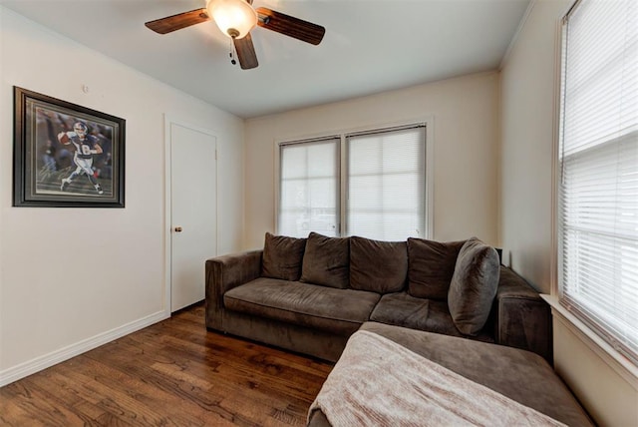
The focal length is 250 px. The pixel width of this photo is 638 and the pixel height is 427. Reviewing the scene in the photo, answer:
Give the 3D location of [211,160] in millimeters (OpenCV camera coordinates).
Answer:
(-1385, -689, 3287)

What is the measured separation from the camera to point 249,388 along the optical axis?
167 centimetres

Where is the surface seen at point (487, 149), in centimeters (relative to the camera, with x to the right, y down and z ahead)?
(169, -64, 254)

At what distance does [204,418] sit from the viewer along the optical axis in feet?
4.69

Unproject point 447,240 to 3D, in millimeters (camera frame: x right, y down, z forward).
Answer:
(1340, 287, 2660)

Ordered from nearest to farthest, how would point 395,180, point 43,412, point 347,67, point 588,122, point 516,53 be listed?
1. point 588,122
2. point 43,412
3. point 516,53
4. point 347,67
5. point 395,180

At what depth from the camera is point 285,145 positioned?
355 cm

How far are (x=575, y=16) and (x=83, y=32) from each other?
3.13m

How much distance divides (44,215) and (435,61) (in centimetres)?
344

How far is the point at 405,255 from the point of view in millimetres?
2334

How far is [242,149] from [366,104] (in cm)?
191

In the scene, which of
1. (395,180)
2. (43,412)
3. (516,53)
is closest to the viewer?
(43,412)

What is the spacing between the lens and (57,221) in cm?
196

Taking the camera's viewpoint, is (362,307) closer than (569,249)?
No

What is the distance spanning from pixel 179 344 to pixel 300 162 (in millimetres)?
2413

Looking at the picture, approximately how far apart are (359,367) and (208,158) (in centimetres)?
301

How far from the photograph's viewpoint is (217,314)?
2.39 m

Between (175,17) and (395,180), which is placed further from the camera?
(395,180)

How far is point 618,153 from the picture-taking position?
91 cm

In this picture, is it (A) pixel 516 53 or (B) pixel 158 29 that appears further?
(A) pixel 516 53

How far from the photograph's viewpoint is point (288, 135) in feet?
11.5

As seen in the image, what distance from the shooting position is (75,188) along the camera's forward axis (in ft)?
6.70

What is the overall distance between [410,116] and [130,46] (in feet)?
8.84
